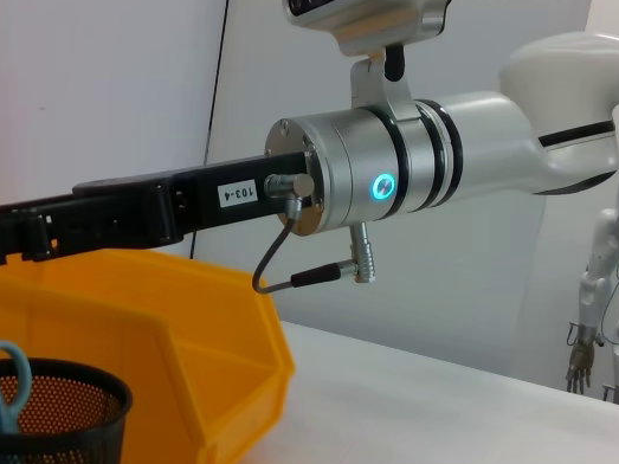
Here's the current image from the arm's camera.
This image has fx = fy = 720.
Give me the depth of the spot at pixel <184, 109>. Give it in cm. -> I'd say 79.7 centimetres.
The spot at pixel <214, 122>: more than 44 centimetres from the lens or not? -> Yes.
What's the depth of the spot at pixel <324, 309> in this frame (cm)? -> The camera is 85.6 centimetres from the spot at pixel <324, 309>.
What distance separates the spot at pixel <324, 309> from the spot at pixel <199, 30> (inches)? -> roughly 13.7 inches
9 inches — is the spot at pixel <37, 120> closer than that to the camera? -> No.
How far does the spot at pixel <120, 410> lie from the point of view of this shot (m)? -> Around 0.326 metres.
